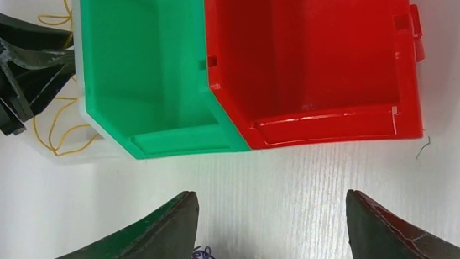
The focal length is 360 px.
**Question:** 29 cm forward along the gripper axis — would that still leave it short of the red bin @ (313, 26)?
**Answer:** No.

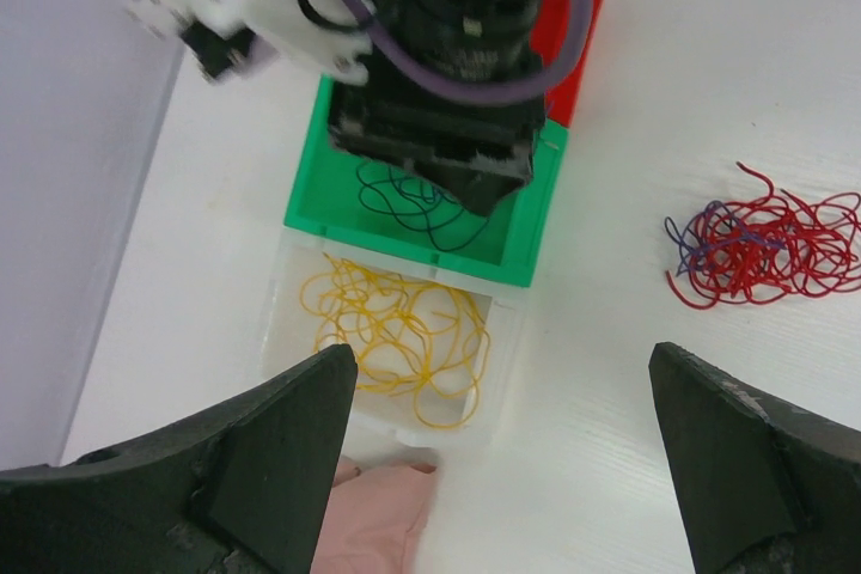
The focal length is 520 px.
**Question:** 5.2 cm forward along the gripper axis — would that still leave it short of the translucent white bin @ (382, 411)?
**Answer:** Yes.

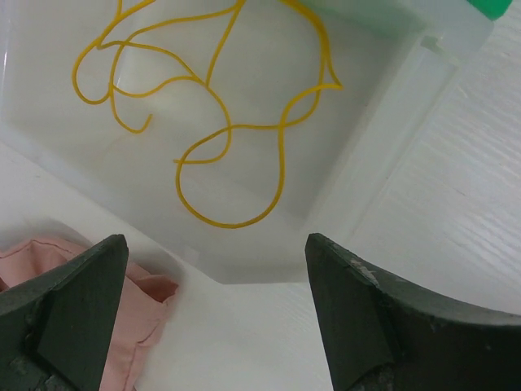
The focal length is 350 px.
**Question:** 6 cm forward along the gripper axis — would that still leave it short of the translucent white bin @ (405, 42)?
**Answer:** Yes.

